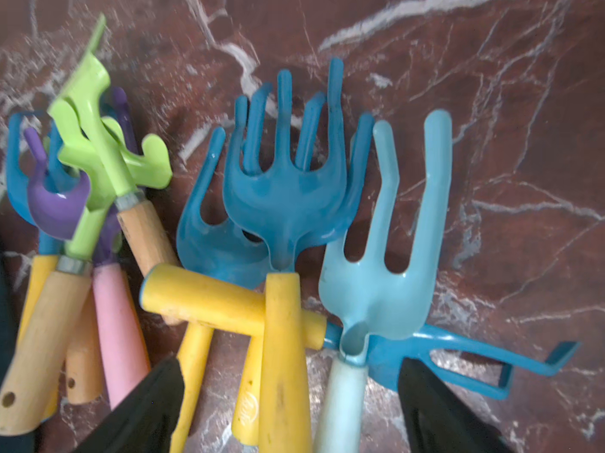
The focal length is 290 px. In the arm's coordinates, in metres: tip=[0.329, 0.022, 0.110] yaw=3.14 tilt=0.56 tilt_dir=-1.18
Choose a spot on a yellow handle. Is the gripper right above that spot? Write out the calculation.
Yellow handle: at (280, 357)
Going straight down, the gripper lands at: (316, 317)
Gap right in the picture: about -0.013 m
Gap up in the picture: about -0.011 m
Picture right, in the arm's axes = (cos(yaw), sin(yaw)) = (cos(3.14), sin(3.14)) = (-1.000, 0.002)
Picture up, in the arm's axes = (-sin(yaw), cos(yaw)) = (-0.002, -1.000)
Move = gap right * picture right + gap up * picture up = -0.013 * (-1.000, 0.002) + (-0.011) * (-0.002, -1.000) = (0.013, 0.011) m
Goal = tip + move = (0.329, 0.022) + (0.013, 0.011) = (0.342, 0.033) m
Distance to move = sqrt(0.013^2 + 0.011^2) = 0.017 m
Lined up (within 0.02 m)? 0.017 < 0.02, so yes
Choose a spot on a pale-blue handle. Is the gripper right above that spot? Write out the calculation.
Pale-blue handle: at (342, 400)
Going straight down, the gripper lands at: (316, 317)
Gap right in the picture: about 0.014 m
Gap up in the picture: about -0.033 m
Picture right, in the arm's axes = (cos(yaw), sin(yaw)) = (cos(3.14), sin(3.14)) = (-1.000, 0.002)
Picture up, in the arm's axes = (-sin(yaw), cos(yaw)) = (-0.002, -1.000)
Move = gap right * picture right + gap up * picture up = 0.014 * (-1.000, 0.002) + (-0.033) * (-0.002, -1.000) = (-0.014, 0.033) m
Goal = tip + move = (0.329, 0.022) + (-0.014, 0.033) = (0.315, 0.055) m
Distance to move = sqrt((-0.014)^2 + 0.033^2) = 0.036 m
Lined up (within 0.02 m)? 0.036 >= 0.02, so no
